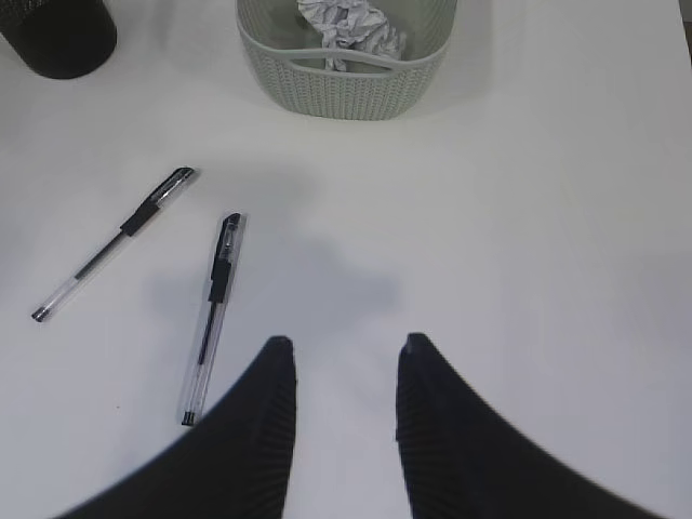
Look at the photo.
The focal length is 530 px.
(1) Compare the depth of point (439, 377) and point (644, 112); which is closer to the camera?
Solution: point (439, 377)
(2) What is the direct line distance between point (439, 377) and point (191, 193) in cm? A rough figure will do.
Solution: 35
(3) Which is nearer to us in this shot, point (539, 127) or point (377, 338)?
Solution: point (377, 338)
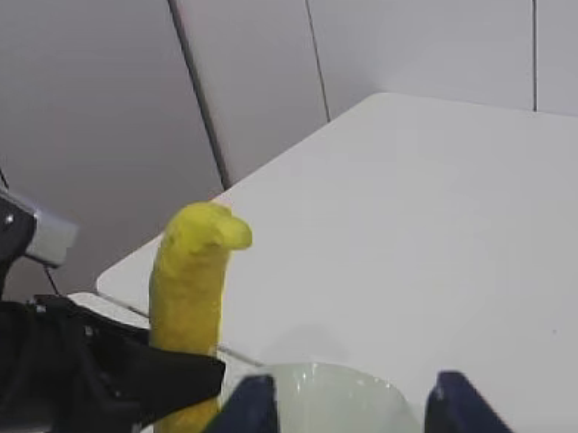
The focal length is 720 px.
(4) Compare the depth of point (398, 206) and point (332, 411); which is closer to the camera?
Solution: point (332, 411)
(5) What is the direct line distance between point (527, 310) and point (448, 159) in cm? A rough figure will do.
Solution: 34
(6) Which is nearer to us in this shot, point (448, 159) or point (463, 262)?
Solution: point (463, 262)
